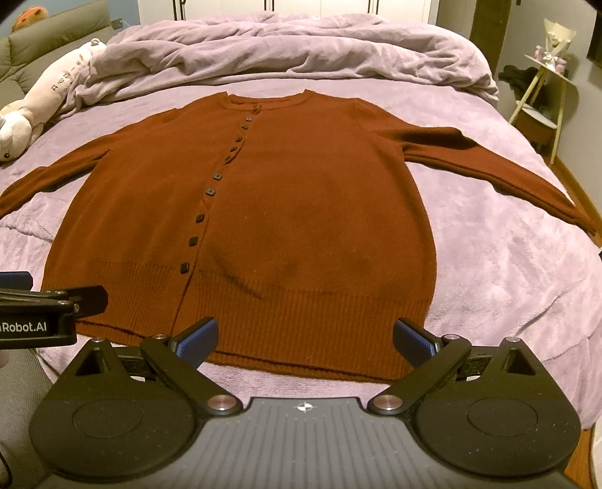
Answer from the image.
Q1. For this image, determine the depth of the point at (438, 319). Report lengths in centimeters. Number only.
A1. 22.9

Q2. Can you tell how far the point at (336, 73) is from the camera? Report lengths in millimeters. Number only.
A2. 624

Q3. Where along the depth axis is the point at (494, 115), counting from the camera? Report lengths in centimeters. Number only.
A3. 56.3

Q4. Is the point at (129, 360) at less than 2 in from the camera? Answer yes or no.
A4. no

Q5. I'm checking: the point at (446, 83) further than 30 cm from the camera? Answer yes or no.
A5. yes

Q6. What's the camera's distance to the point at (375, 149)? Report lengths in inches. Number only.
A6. 14.5

